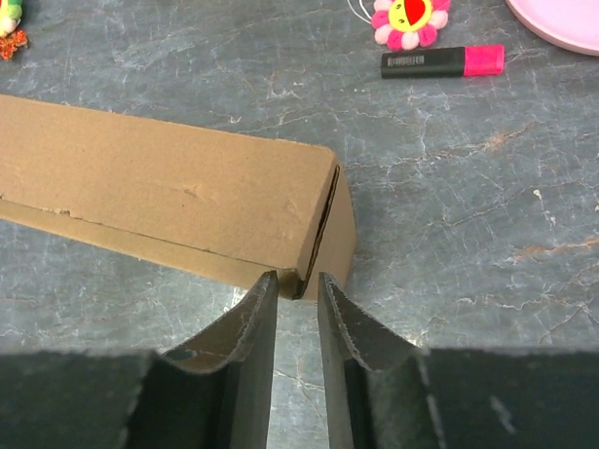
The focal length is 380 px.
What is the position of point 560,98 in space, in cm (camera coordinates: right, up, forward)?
(22.7, 10.9, 32.7)

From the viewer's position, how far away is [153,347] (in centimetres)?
34.7

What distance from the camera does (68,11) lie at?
0.456 metres

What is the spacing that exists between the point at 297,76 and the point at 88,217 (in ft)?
0.896

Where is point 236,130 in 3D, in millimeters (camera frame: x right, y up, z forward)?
(-63, 94, 379)

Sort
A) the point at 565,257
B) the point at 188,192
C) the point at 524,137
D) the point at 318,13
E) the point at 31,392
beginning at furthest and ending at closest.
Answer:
the point at 318,13, the point at 524,137, the point at 565,257, the point at 188,192, the point at 31,392

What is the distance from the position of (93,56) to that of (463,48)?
395mm

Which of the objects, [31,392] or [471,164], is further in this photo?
[471,164]

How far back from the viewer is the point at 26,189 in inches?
7.00

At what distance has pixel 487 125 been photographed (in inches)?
13.16

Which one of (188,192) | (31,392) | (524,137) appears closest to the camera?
(31,392)

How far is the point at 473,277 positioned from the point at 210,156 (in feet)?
0.792

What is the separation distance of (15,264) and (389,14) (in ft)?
1.484

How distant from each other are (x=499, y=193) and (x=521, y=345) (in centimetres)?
12.4

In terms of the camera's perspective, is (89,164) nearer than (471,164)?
Yes

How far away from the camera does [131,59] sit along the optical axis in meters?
0.423

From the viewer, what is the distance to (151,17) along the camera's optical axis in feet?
1.413

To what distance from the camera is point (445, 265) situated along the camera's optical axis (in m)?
0.316

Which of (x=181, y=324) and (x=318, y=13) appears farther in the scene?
(x=318, y=13)

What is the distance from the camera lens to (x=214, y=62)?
401 millimetres

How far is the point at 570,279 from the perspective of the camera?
0.971ft

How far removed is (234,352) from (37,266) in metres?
0.404

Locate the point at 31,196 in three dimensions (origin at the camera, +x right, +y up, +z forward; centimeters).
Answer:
(-12.4, 1.3, 17.6)
